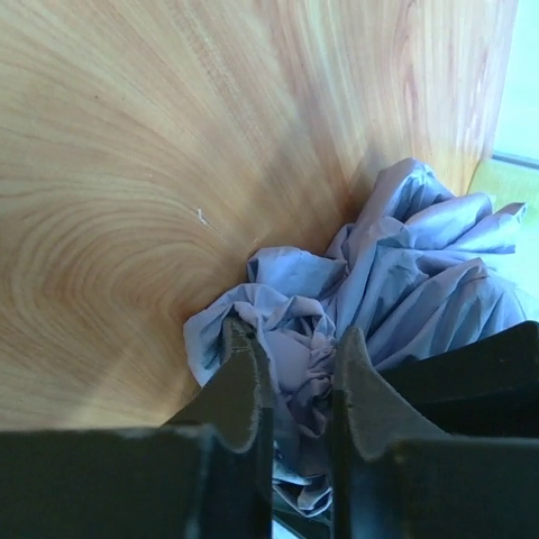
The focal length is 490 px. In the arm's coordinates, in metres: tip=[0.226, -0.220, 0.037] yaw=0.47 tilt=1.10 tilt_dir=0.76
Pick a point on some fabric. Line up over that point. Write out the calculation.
Fabric: at (403, 281)
Where the gripper would land: (214, 295)
Offset right in the image: about 0.071 m
Offset up in the image: about -0.024 m (measured parallel to the ground, though from here the point appears above the landing spot)
Image right, in the arm's axes = (cos(yaw), sin(yaw)) = (cos(0.47), sin(0.47)) = (0.892, 0.453)
Image up, in the arm's axes = (-sin(yaw), cos(yaw)) = (-0.453, 0.892)
Move = offset right * image right + offset up * image up = 0.071 * (0.892, 0.453) + (-0.024) * (-0.453, 0.892) = (0.074, 0.011) m
Target = tip + move = (0.226, -0.220) + (0.074, 0.011) = (0.300, -0.209) m
Length of the move = sqrt(0.074^2 + 0.011^2) = 0.075 m
Lined up before the move (within 0.02 m)? 0.075 >= 0.02, so no
